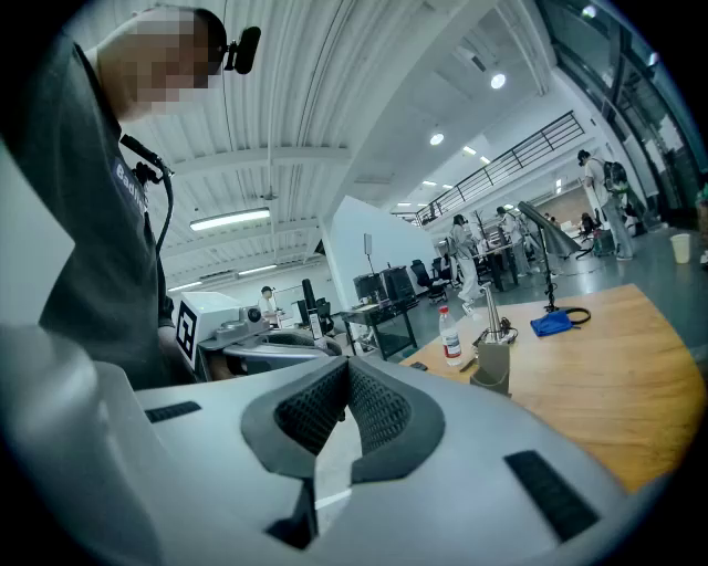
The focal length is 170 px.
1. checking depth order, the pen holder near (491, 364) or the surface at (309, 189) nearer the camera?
pen holder near (491, 364)
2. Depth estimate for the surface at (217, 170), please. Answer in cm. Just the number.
131
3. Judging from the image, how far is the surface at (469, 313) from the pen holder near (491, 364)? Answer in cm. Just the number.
44
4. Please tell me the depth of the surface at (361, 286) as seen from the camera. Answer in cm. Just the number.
345
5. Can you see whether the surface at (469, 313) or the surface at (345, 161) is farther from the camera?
surface at (345, 161)
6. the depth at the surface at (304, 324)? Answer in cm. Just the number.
321
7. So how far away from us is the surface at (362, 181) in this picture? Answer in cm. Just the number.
361
